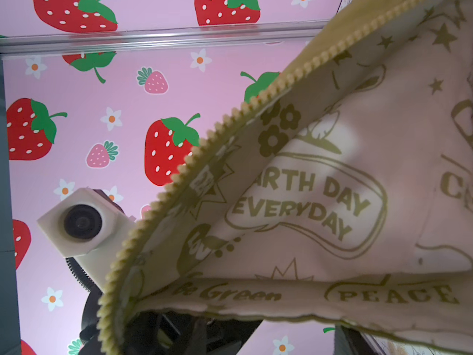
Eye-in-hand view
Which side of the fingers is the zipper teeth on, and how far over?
5.0 cm left
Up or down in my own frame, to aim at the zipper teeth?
Up
